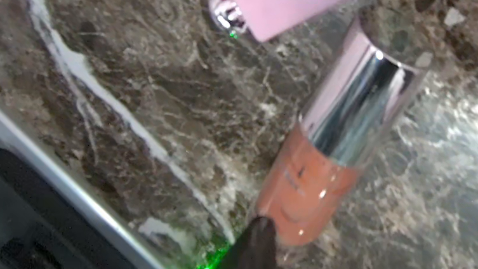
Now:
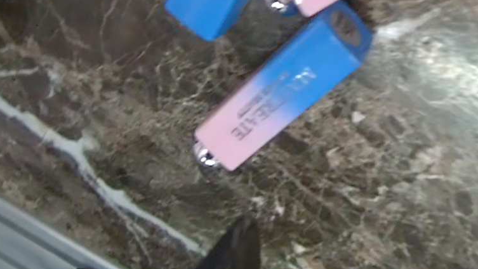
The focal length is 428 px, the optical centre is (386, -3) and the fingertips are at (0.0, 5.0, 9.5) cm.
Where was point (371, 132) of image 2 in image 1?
[466, 45]
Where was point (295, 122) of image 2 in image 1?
[361, 0]
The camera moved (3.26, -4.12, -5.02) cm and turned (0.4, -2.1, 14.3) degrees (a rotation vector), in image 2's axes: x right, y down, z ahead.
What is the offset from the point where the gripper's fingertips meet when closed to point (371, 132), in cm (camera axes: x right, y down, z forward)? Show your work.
Same point in image 1: (466, 45)
Lens distortion: small
With the camera's turn undone = (466, 45) rotated by (-0.4, 2.1, -14.3) degrees = (492, 25)
Parallax in x = 492 − 371 = 121 px
Pixels from centre = 492 − 386 = 106 px
Depth = (focal length × move right − pixels from centre × move ahead) ÷ parallax = (428 × 3.26 − 106 × (-5.02)) ÷ 121 = (1395.28 − (-532.12)) ÷ 121 = 1927.4 ÷ 121 = 15.9 cm
Right of the camera ≈ -0.5 cm
Down from the camera ≈ 4.7 cm
From the fingertips = (right, down, depth) − fingertips = (-0.5, 4.7, 15.9) − (0.0, 5.0, 9.5) = (-0.5, -0.3, 6.4) cm
Between the fingers? no
